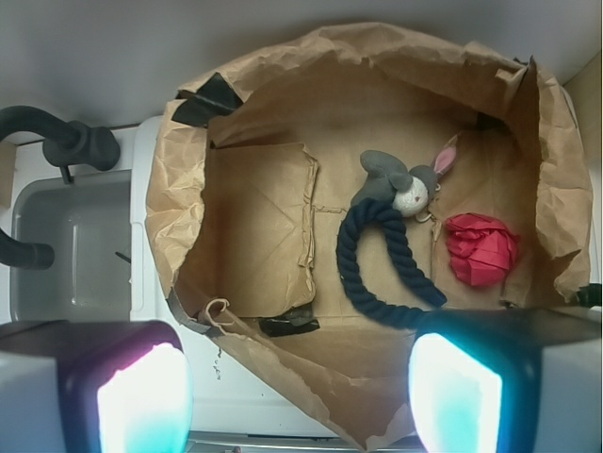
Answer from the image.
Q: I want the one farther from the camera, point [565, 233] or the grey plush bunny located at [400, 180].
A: The grey plush bunny located at [400, 180].
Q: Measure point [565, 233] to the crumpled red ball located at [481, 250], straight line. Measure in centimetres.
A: 6.2 cm.
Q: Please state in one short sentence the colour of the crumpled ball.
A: The crumpled ball is red.
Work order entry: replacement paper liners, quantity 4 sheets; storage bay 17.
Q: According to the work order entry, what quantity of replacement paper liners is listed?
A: 4 sheets
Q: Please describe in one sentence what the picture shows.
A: The picture shows a plush toy, a twisted rope and a crumpled ball lying on brown paper beside a small sink, with parts of a gripper visible at the lower edge.
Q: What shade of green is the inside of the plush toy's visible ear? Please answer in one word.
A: Pink.
